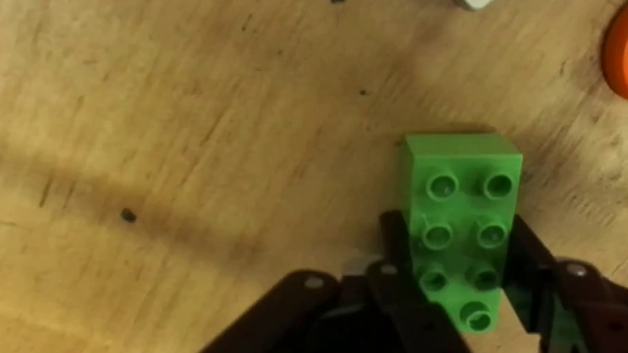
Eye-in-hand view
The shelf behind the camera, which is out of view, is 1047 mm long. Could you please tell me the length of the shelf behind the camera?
1047 mm
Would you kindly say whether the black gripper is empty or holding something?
The gripper is holding something between its fingers.
What's the distance from my viewpoint to the surface at <72, 108>? [inches]
5.8
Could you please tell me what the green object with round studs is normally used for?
Building toy structures
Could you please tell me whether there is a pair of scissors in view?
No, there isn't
